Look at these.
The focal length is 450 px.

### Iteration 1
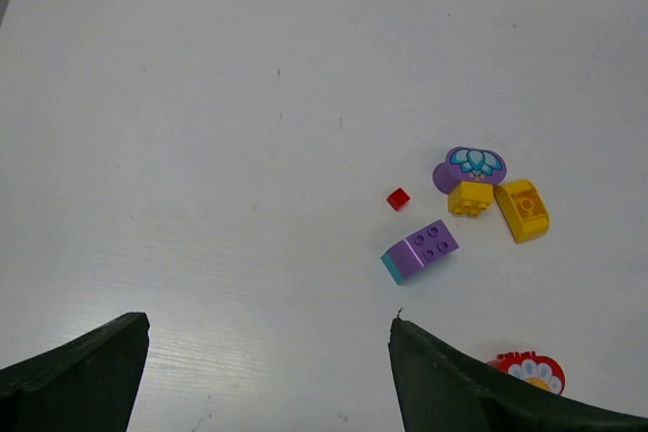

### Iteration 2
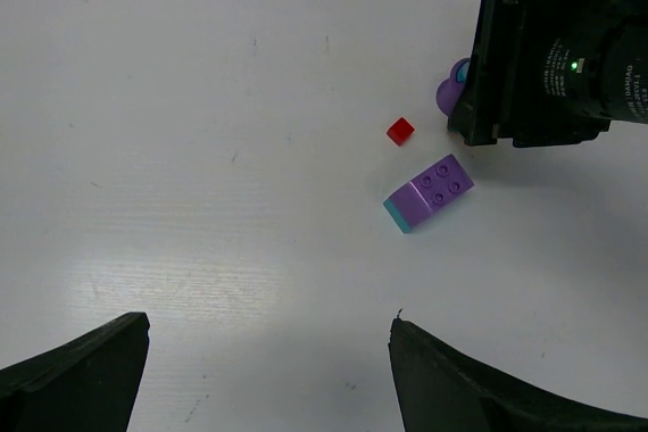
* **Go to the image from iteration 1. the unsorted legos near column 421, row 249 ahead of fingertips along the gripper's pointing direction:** 0.191 metres
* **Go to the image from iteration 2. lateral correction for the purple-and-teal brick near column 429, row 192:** Right by 0.115 metres
